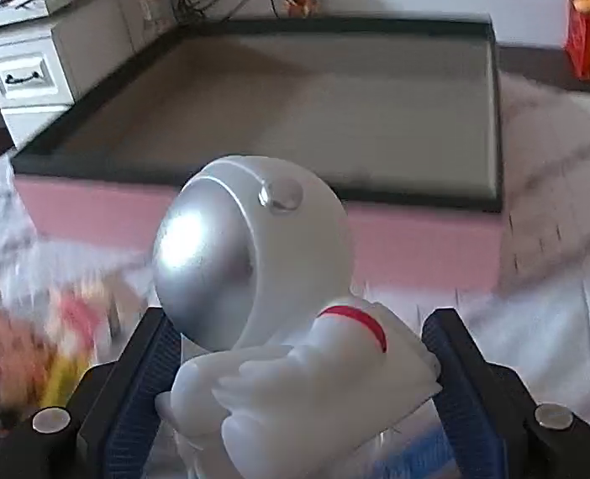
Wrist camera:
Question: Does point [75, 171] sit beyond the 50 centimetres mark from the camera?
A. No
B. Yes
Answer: A

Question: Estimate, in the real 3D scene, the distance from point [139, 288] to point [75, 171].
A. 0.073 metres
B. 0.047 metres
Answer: A

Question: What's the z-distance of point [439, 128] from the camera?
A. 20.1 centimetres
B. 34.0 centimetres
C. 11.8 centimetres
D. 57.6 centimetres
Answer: B

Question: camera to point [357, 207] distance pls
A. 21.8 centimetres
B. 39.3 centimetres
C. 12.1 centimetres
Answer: A

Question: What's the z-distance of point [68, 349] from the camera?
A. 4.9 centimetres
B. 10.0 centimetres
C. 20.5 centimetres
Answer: C

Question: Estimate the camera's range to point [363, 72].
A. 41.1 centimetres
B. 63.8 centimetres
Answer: A

